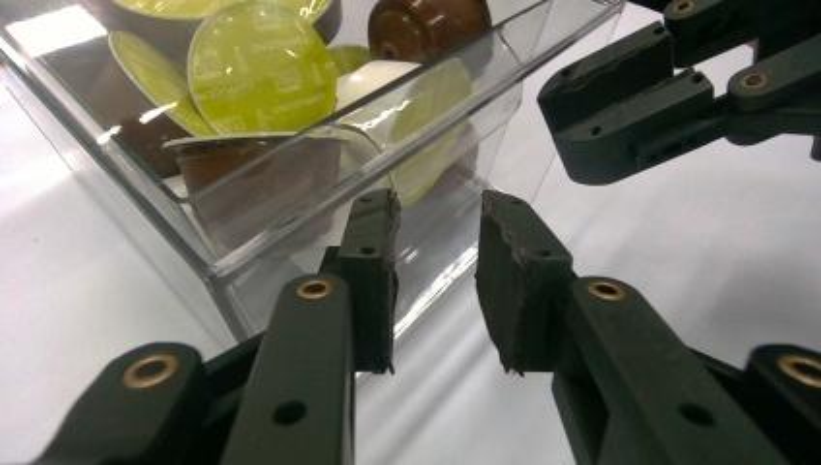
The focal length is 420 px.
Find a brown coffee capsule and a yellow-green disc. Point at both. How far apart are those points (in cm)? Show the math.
Brown coffee capsule: at (417, 28), depth: about 15.7 cm
Yellow-green disc: at (260, 62), depth: about 14.0 cm
Gap across the image: about 5.7 cm
Depth gap = 15.7 - 14.0 = 1.7 cm
Straight-line distance = sqrt(gap across the image^2 + depth gap^2) = sqrt(5.7^2 + 1.7^2) = 5.9 cm
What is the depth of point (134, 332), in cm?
17.2
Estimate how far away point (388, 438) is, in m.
0.154
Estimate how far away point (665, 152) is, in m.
0.116
